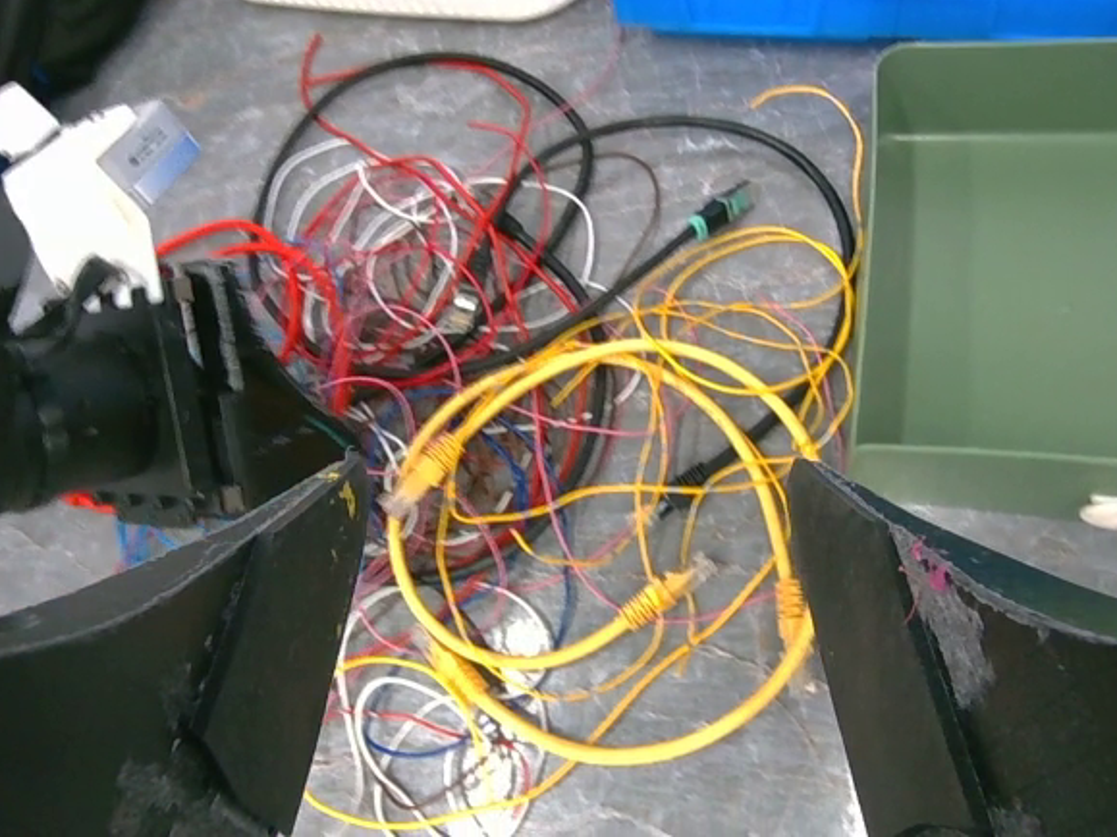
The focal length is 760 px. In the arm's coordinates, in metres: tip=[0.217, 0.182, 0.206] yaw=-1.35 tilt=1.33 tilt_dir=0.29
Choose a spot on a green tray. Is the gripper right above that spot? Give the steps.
Green tray: at (1035, 340)
Going straight down, the gripper lands at: (694, 618)
Offset right in the picture ≈ 0.157 m
Offset up in the picture ≈ 0.111 m
Picture right, in the arm's axes = (cos(yaw), sin(yaw)) = (cos(-1.35), sin(-1.35)) = (0.219, -0.976)
Picture up, in the arm's axes = (-sin(yaw), cos(yaw)) = (0.976, 0.219)
Move = offset right · picture right + offset up · picture up = 0.157 · (0.219, -0.976) + 0.111 · (0.976, 0.219) = (0.143, -0.129) m
Target = tip + move = (0.217, 0.182) + (0.143, -0.129) = (0.360, 0.053) m
Length of the move = √(0.143² + (-0.129)²) = 0.193 m
Lined up (within 0.02 m)? 0.193 ≥ 0.02, so no
